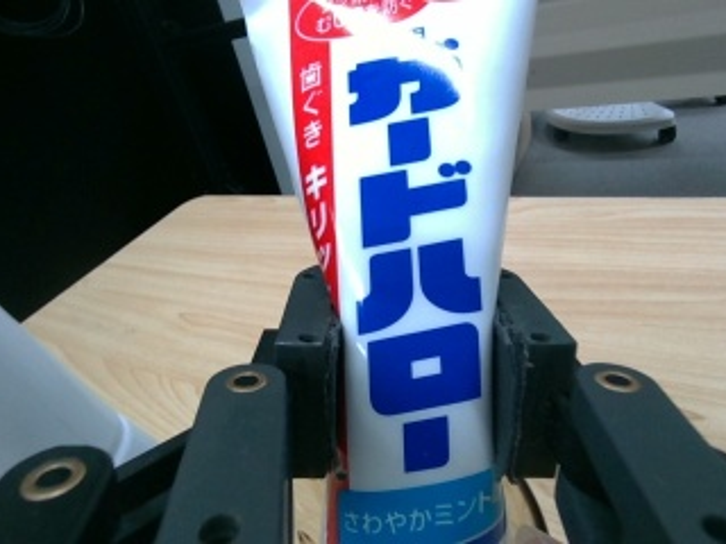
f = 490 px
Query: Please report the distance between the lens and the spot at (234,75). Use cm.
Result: It's roughly 134.9 centimetres from the lens.
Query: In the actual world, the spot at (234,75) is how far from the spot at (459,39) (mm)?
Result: roughly 1413 millimetres
